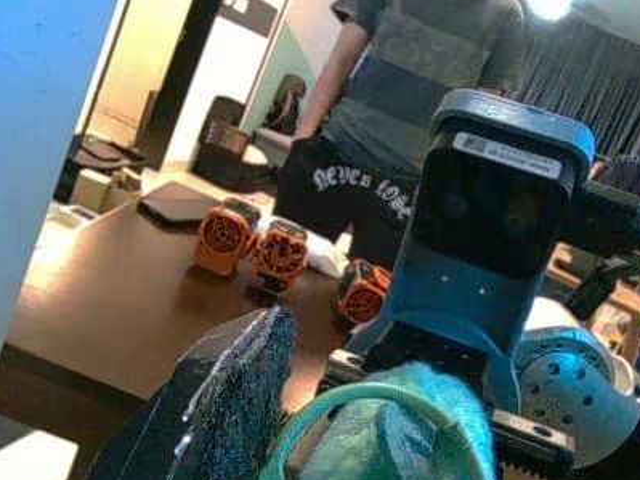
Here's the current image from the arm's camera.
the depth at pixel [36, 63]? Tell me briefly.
Roughly 343 mm from the viewpoint.

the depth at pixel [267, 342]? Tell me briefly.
Roughly 104 mm from the viewpoint.

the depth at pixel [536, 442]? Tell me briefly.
Roughly 167 mm from the viewpoint.

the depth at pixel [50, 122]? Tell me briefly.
Roughly 371 mm from the viewpoint.

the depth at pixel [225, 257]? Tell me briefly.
Roughly 803 mm from the viewpoint.

